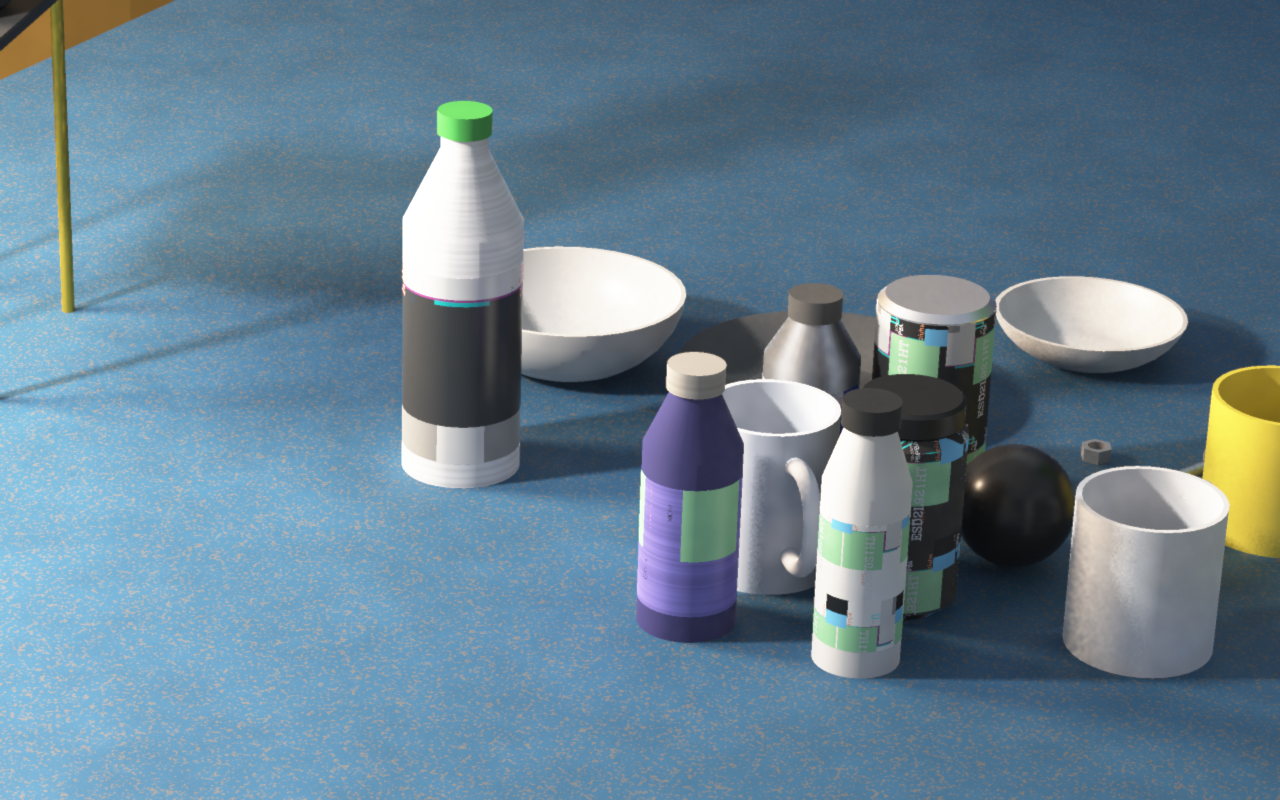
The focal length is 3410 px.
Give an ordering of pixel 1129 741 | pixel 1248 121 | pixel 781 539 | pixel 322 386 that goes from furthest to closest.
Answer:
1. pixel 1248 121
2. pixel 322 386
3. pixel 781 539
4. pixel 1129 741

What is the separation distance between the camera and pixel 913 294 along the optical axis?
6.180 ft

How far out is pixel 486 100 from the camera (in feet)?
8.279

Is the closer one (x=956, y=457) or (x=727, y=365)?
(x=956, y=457)

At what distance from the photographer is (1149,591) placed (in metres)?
1.723

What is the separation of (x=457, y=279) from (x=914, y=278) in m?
0.256

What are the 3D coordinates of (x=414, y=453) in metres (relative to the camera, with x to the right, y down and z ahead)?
(-0.127, 0.030, 1.924)

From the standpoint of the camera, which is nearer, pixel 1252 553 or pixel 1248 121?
pixel 1252 553

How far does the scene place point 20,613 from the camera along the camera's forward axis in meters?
1.768

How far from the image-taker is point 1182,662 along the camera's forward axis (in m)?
1.745

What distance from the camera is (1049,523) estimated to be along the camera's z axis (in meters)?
1.819

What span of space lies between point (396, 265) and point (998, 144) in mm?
498

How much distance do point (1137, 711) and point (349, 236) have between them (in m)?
0.757

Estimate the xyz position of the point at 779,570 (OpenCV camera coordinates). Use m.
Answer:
(0.074, 0.091, 1.809)

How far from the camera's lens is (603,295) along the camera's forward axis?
2.129 meters

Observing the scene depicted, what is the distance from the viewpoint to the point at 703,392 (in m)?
1.717

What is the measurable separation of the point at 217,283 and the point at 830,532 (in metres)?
0.616

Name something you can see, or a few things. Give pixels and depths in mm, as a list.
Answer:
- bottle [690,507]: 1730 mm
